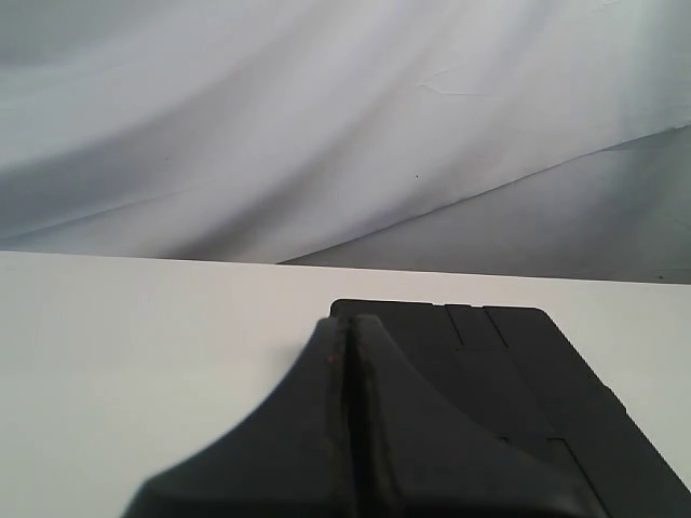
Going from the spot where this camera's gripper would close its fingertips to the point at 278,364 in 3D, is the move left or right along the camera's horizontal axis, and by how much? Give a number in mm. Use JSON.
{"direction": "left", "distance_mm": 63}

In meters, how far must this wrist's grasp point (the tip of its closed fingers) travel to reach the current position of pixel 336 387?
0.035

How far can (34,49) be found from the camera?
0.851 metres

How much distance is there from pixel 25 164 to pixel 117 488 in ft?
2.279

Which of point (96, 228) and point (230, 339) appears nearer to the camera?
point (230, 339)

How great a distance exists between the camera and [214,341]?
528 millimetres

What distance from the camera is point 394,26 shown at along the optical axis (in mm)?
842

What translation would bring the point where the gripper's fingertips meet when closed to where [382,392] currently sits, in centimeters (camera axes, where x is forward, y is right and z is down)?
(-3.7, 0.4, -0.7)

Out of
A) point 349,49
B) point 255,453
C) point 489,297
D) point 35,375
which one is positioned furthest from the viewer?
point 349,49

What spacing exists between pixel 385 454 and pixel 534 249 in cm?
104.4

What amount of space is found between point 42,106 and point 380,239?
1.997 ft

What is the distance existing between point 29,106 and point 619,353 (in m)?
0.911

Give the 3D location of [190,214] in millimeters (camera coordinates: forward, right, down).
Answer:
(936, -269, -37)

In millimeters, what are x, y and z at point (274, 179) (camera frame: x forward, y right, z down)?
(925, -120, -97)

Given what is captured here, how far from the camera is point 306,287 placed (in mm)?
646

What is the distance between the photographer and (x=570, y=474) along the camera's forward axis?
0.326 m

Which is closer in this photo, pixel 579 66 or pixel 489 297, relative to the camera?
pixel 489 297

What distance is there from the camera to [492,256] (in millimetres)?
1042

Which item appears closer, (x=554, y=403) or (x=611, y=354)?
(x=554, y=403)

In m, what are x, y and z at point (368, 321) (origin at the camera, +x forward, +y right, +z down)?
(0.117, 0.006, 0.019)

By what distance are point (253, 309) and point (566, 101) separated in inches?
24.94

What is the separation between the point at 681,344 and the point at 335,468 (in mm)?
649

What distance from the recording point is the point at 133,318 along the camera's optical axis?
55.5 centimetres

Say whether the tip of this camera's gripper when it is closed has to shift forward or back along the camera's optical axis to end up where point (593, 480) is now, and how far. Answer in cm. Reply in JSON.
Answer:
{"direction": "forward", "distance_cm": 20.3}

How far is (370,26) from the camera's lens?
0.842 metres

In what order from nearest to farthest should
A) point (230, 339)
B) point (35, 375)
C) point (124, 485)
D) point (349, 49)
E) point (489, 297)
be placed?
point (124, 485) < point (35, 375) < point (230, 339) < point (489, 297) < point (349, 49)

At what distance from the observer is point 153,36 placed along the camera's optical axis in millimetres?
845
